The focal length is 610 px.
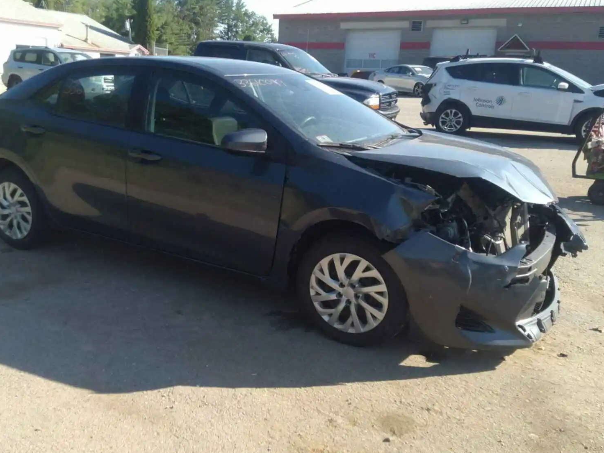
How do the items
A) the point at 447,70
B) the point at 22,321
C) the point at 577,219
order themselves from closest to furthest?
1. the point at 22,321
2. the point at 577,219
3. the point at 447,70

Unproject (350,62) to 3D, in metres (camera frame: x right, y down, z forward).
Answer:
(3.29, -11.26, 42.19)

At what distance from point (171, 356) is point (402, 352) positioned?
1.52 meters

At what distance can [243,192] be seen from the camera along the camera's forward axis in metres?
4.27

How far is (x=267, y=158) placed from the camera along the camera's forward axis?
4.22 metres

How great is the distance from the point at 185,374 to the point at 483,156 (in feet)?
8.43

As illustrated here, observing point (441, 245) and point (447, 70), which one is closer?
point (441, 245)

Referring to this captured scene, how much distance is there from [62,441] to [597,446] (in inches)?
107

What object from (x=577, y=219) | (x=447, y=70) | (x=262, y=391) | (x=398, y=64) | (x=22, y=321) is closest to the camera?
(x=262, y=391)

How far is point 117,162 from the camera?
4.77 m

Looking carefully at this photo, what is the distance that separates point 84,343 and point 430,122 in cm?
1258

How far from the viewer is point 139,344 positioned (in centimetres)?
402

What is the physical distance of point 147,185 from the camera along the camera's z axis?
466cm

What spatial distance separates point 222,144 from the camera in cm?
433

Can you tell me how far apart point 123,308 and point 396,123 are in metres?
2.86

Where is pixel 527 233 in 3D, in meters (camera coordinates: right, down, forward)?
(1.59, 0.05, 4.42)

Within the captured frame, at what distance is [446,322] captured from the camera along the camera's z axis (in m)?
3.79

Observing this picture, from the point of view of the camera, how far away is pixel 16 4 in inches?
1704

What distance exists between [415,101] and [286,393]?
1001 inches

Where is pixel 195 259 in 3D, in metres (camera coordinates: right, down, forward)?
(-0.80, 0.25, 4.60)

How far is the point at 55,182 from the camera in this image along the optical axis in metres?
5.13

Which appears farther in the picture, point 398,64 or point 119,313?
point 398,64

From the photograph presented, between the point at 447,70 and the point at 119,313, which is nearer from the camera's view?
the point at 119,313
